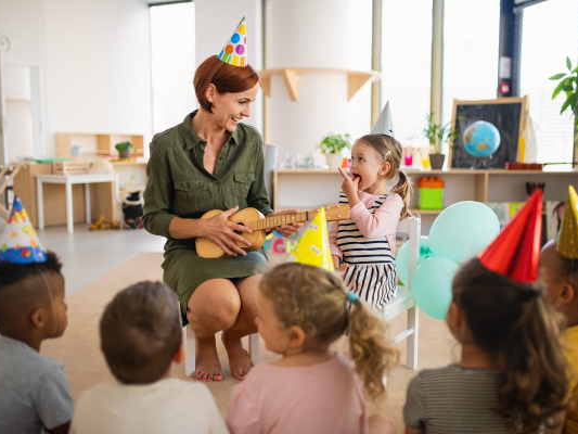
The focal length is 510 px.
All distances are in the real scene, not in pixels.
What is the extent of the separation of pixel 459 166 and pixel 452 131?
293mm

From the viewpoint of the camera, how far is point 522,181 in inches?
168

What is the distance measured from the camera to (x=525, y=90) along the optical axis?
555cm

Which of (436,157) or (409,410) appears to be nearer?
(409,410)

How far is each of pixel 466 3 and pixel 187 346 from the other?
5.93 metres

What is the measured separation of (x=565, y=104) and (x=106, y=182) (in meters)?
4.70

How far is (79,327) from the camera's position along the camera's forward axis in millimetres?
2441

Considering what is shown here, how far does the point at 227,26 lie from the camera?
6.67 metres

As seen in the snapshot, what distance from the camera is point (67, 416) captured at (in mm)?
1024

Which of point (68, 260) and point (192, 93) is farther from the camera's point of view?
point (192, 93)

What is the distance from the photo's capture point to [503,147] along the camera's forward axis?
4.18 meters

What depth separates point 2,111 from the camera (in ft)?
20.9

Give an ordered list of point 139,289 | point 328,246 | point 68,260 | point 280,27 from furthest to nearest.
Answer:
1. point 280,27
2. point 68,260
3. point 328,246
4. point 139,289

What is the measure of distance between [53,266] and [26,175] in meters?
5.01

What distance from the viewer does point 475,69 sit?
6.16 meters

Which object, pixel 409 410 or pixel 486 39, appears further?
pixel 486 39

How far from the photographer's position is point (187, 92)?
8.54 m

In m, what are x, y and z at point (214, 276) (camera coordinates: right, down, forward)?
(-0.24, 0.19, 1.68)

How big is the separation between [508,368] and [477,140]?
135 inches

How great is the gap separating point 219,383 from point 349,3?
13.8ft

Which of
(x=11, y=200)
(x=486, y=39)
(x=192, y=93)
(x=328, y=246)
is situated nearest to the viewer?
(x=328, y=246)

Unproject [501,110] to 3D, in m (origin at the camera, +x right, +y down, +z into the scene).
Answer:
(1.73, -0.87, 4.18)

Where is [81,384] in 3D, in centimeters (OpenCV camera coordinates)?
(-72, 59, 181)
